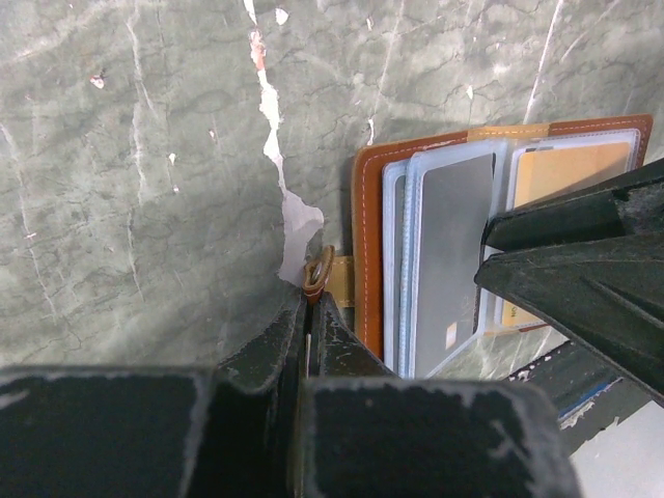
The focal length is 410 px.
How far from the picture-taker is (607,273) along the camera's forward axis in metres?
0.13

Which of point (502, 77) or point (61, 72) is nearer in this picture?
point (61, 72)

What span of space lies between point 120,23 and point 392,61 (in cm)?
8.4

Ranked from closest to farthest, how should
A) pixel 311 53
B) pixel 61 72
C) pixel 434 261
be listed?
pixel 61 72 → pixel 311 53 → pixel 434 261

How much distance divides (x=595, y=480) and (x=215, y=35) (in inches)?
17.75

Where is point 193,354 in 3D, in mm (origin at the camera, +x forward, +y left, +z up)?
(140, 47, -35)

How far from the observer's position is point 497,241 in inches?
6.88

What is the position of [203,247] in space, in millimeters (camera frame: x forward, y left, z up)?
(130, 41, 1)

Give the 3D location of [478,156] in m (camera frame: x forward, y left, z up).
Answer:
(0.154, -0.056, 0.036)

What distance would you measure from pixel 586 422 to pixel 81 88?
0.37m

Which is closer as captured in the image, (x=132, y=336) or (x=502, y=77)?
(x=132, y=336)

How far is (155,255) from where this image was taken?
0.12m

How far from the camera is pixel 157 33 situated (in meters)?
0.10

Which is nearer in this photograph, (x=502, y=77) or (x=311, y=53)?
(x=311, y=53)

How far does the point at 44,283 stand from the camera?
0.11 meters

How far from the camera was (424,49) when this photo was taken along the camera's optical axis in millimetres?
144

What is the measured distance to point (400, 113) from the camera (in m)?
0.15

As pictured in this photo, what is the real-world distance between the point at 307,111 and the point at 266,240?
45mm

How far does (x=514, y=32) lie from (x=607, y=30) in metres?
0.06

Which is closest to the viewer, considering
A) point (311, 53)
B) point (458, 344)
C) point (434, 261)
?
point (311, 53)

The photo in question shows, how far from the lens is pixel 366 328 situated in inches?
6.06

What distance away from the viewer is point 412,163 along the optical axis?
13.2 centimetres
